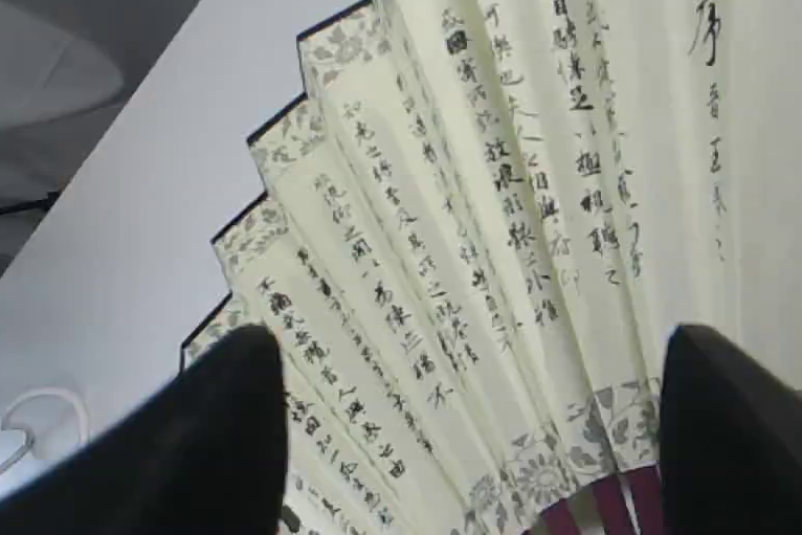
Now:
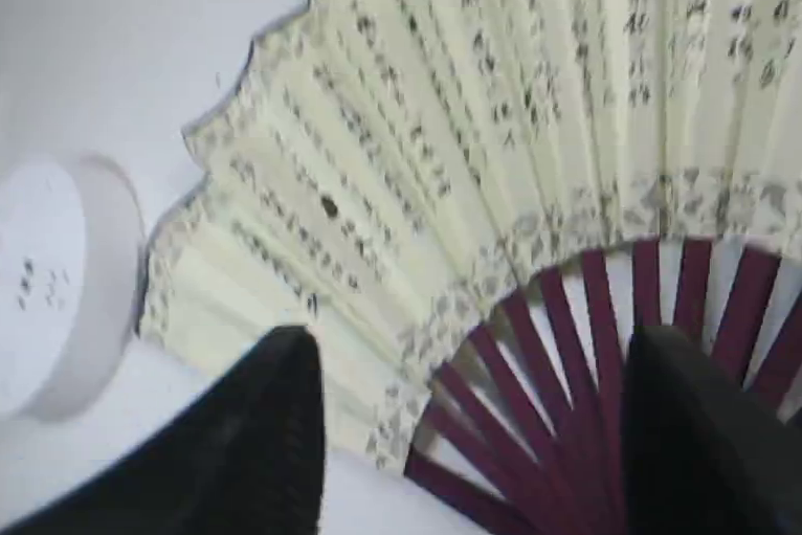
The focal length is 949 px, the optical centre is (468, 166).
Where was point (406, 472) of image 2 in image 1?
out of view
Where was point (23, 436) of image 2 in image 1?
out of view
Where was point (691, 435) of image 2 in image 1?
on the gripper
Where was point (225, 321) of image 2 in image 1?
out of view
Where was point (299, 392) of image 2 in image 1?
on the gripper
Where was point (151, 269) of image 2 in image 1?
out of view
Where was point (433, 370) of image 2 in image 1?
out of view
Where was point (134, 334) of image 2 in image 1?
out of view
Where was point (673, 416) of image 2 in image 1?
on the gripper
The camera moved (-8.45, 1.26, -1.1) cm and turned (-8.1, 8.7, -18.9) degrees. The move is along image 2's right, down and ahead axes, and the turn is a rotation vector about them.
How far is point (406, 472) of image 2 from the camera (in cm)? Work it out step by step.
Match in image 1: out of view, so can't triangulate
Depth ≈ 34.3 cm
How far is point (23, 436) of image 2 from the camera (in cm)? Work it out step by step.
Match in image 1: out of view, so can't triangulate
Depth ≈ 54.5 cm
